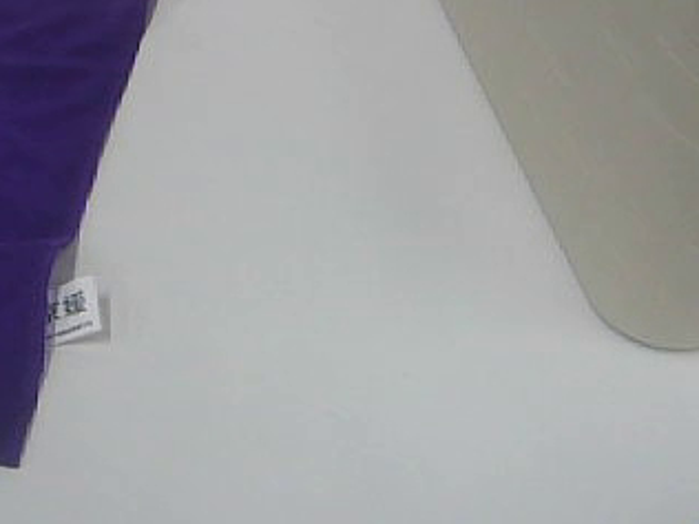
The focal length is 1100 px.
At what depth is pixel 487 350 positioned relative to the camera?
44.7cm

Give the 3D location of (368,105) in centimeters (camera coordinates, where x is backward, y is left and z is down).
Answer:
(-53.9, -0.9, -7.6)

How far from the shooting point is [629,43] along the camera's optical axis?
393mm

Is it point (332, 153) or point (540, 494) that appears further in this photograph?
point (332, 153)

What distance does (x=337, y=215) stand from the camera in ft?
1.61

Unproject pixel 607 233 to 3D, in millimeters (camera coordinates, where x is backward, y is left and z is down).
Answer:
(-437, -99, -11)

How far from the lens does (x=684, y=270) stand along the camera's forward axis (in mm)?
414

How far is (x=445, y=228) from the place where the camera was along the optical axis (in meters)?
0.49

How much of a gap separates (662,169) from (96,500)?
9.05 inches

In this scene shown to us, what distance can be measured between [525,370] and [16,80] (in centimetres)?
27.7

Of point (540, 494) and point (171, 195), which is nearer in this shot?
point (540, 494)

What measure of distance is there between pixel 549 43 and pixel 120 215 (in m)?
0.19

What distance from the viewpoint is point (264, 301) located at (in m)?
0.45

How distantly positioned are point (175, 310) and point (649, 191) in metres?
0.19

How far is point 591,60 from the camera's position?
424mm

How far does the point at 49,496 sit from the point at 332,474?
10.3 cm

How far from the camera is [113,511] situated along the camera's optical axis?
0.39 metres

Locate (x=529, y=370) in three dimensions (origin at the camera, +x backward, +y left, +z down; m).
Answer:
(-0.442, -0.071, 0.043)

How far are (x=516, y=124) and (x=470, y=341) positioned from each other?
11.6cm

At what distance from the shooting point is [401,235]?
485mm
